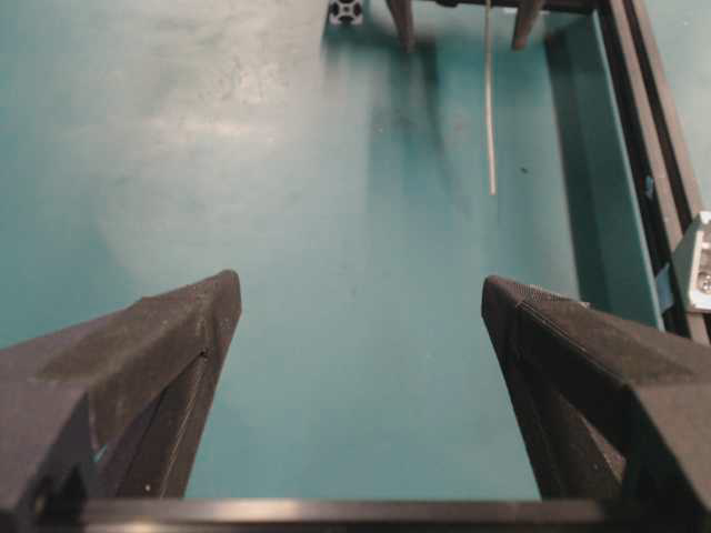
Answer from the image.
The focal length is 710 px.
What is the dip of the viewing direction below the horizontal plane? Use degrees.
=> 53
